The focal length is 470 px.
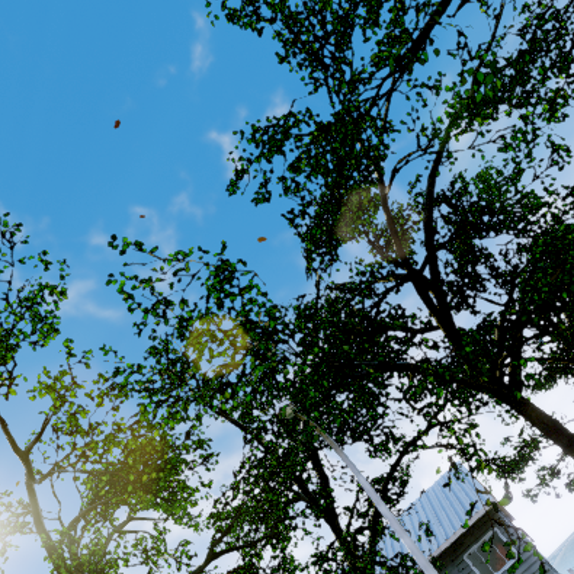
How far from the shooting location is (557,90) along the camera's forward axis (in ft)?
43.5

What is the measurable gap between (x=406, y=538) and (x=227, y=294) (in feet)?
23.0

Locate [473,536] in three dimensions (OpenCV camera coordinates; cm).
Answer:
(847, 1142, 2105)

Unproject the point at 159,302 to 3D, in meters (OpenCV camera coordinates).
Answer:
(-2.20, 0.28, 7.98)

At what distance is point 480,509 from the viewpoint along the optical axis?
2091 centimetres

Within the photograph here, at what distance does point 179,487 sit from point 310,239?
9.79 m

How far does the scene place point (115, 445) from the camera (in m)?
11.2

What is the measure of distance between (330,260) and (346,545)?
8.22 metres

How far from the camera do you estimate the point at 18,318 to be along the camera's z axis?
405 inches

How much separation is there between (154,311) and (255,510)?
1311cm

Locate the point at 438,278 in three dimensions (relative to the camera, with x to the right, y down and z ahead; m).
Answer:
(4.28, -0.23, 13.19)

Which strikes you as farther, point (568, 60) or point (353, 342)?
point (353, 342)

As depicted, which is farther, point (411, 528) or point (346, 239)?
point (411, 528)

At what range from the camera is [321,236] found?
13.6m

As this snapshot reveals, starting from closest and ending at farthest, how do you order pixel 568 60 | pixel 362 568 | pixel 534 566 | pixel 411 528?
1. pixel 568 60
2. pixel 362 568
3. pixel 534 566
4. pixel 411 528

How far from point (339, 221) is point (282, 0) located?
569 centimetres

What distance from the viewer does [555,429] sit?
10.4 meters

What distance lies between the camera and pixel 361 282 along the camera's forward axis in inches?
609

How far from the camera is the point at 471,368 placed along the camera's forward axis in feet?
38.9

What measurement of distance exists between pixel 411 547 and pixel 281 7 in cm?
1165

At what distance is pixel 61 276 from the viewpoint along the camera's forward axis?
444 inches

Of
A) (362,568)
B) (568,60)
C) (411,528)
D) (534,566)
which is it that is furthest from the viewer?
(411,528)

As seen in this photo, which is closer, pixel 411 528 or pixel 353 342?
pixel 353 342
